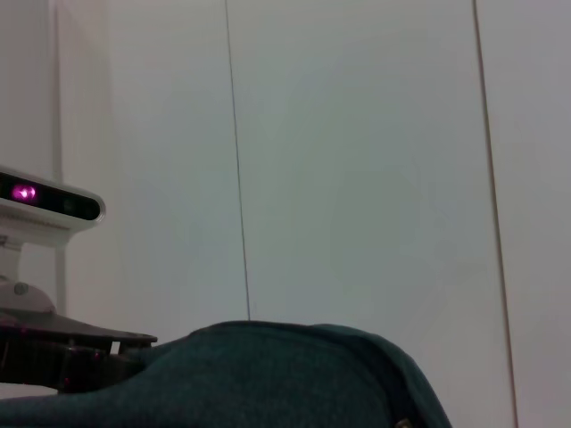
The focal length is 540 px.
Q1. Report the depth value at the spot at <192, 141>.
A1. 31.5 inches or so.

Q2. Report the depth value at the spot at <59, 300>.
A2. 48.0 inches or so.

Q3. Report the depth value at the spot at <123, 60>.
A3. 38.6 inches or so.

Q4. Report the depth value at the spot at <395, 122>.
A4. 20.3 inches or so.

Q5. Report the depth value at the spot at <164, 339>.
A5. 33.8 inches or so.

Q6. Report the depth value at the spot at <283, 18>.
A6. 25.2 inches or so.

